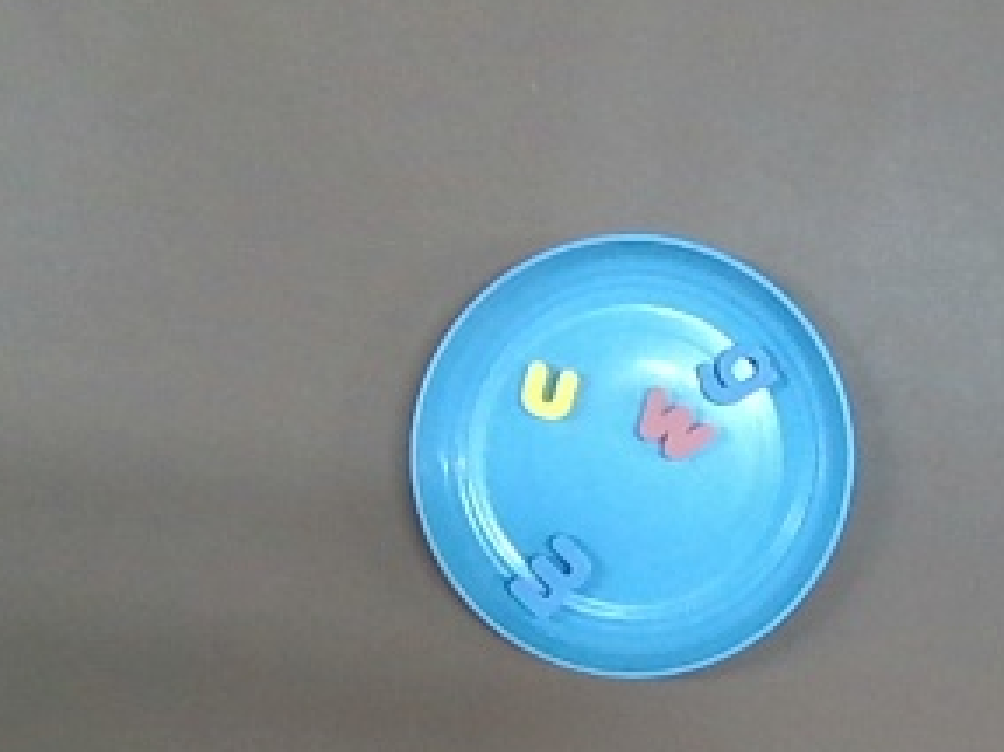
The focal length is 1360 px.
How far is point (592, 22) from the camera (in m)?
0.607
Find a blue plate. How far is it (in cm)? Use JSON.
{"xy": [634, 442], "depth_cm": 62.1}
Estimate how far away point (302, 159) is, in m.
0.618
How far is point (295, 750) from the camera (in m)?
0.646
